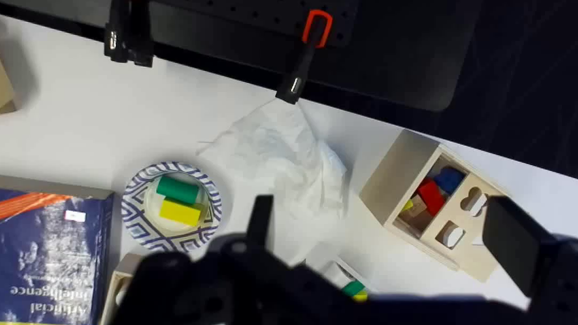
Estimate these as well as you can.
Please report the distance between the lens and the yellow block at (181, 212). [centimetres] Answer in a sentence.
Along the camera's viewing axis, the yellow block at (181, 212) is 62.6 centimetres out.
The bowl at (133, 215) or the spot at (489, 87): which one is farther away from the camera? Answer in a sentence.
In terms of distance to the camera, between the bowl at (133, 215) and the spot at (489, 87) the larger belongs to the spot at (489, 87).
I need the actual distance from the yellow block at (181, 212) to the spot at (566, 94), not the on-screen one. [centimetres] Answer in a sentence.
The distance from the yellow block at (181, 212) to the spot at (566, 94) is 170.6 centimetres.
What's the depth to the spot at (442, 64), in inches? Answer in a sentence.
The camera sees the spot at (442, 64) at a depth of 25.0 inches.
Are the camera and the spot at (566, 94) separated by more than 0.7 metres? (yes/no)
yes
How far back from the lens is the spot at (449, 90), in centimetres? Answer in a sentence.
In this image, the depth of the spot at (449, 90) is roughly 64.5 centimetres.
